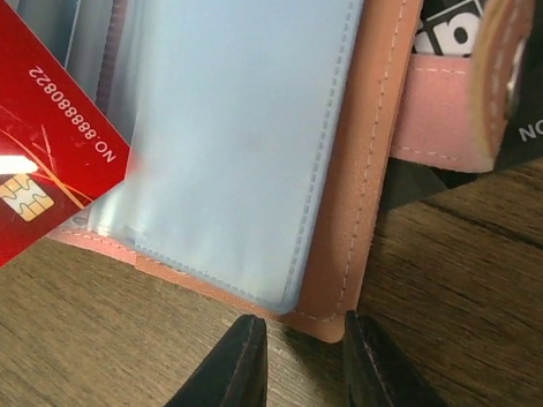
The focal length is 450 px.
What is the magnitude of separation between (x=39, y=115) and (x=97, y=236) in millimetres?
34

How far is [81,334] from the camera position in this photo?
0.13 metres

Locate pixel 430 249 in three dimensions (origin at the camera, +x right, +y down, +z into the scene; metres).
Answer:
(0.033, 0.009, 0.091)

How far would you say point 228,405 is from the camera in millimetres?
63

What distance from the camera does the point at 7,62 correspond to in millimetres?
99

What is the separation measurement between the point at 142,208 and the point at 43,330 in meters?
0.06

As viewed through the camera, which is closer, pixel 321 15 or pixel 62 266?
pixel 321 15

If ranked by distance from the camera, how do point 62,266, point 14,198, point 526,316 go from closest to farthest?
point 526,316, point 14,198, point 62,266

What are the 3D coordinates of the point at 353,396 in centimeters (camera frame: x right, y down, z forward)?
(1.6, 3.8, 9.0)

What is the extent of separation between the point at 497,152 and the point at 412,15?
0.03 metres

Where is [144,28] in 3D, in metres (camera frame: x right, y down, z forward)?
(-0.030, -0.042, 0.108)

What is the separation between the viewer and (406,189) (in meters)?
0.09

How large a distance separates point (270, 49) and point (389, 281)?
0.180 ft

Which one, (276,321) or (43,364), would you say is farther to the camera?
(43,364)

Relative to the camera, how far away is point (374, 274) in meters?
0.10

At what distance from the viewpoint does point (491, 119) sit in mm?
84

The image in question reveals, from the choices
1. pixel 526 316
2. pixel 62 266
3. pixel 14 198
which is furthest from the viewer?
pixel 62 266

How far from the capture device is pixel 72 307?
134 mm

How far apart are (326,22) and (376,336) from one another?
0.06 metres

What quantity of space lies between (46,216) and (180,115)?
4.2cm

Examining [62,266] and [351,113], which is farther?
[62,266]

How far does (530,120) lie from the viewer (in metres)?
0.08

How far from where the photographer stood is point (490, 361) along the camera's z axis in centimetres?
8.7
